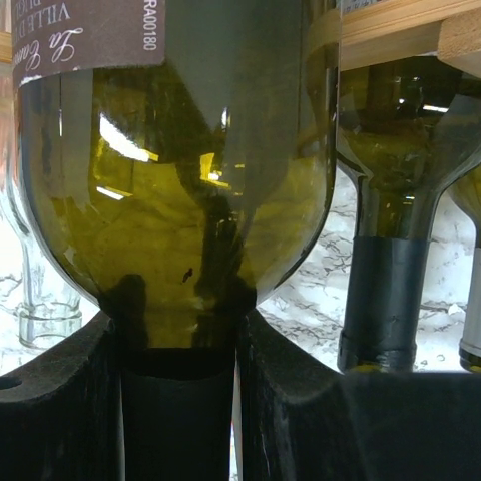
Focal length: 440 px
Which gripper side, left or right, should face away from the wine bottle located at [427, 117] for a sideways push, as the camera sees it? left
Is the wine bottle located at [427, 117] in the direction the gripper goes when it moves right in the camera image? yes
